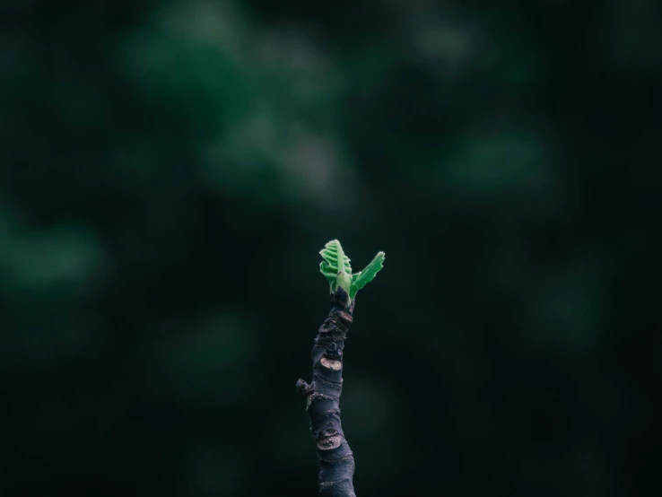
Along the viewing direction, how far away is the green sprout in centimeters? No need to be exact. 47 cm, roughly.
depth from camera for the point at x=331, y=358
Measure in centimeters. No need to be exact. The depth is 46 cm.
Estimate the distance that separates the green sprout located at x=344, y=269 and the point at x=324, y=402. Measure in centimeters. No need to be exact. Around 6 cm.
